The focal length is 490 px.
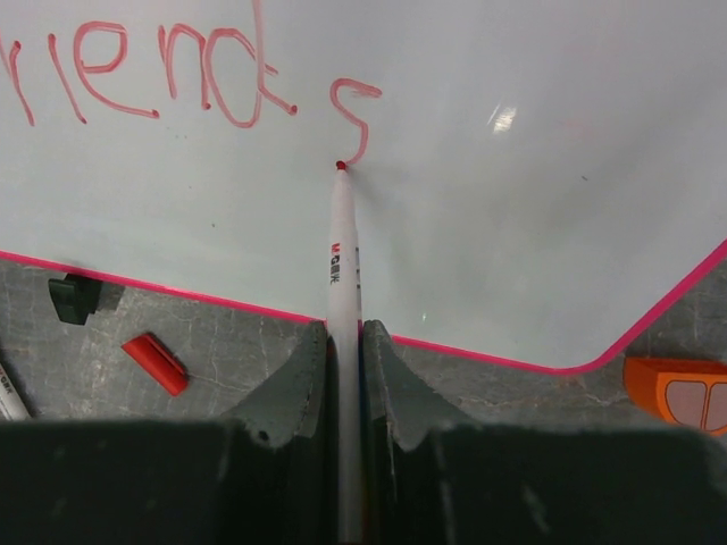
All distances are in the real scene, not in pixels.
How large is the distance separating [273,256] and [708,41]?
0.172 m

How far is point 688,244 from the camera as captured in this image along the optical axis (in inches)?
7.36

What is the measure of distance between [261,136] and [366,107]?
4.1cm

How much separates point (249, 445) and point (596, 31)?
15.1 centimetres

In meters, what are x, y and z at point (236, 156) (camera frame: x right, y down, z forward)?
(-0.048, -0.044, 0.185)

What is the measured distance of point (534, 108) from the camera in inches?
6.16

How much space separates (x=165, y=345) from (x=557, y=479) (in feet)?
0.932

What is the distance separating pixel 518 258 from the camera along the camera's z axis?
0.668ft

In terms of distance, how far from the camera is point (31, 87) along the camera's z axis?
0.571 feet

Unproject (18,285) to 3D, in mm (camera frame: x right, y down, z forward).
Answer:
(-195, 7, 272)

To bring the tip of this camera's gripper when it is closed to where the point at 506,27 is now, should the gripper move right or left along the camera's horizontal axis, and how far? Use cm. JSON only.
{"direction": "right", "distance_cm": 4.5}

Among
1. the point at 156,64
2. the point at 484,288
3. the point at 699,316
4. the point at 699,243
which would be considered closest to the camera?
the point at 156,64

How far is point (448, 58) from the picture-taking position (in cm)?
14.9

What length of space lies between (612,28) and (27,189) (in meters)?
0.233

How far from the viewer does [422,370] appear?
299 mm

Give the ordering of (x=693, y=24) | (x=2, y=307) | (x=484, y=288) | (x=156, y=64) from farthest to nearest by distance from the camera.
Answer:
1. (x=2, y=307)
2. (x=484, y=288)
3. (x=156, y=64)
4. (x=693, y=24)

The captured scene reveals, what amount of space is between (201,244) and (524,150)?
0.473 feet

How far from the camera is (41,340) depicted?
276mm

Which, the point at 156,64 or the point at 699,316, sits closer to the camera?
the point at 156,64

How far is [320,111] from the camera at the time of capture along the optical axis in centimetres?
16.7

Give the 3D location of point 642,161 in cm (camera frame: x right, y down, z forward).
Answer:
(9.3, -3.7, 16.5)

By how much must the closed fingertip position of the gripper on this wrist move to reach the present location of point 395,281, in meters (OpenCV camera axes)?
(0.019, -0.014, 0.075)

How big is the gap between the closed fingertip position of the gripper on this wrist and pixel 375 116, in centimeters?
7.3

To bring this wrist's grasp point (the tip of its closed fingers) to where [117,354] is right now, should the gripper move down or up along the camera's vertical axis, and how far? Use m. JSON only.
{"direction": "down", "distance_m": 0.030}

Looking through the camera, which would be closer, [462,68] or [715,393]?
[462,68]

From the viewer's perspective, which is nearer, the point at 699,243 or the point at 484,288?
the point at 699,243

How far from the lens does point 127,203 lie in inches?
8.34
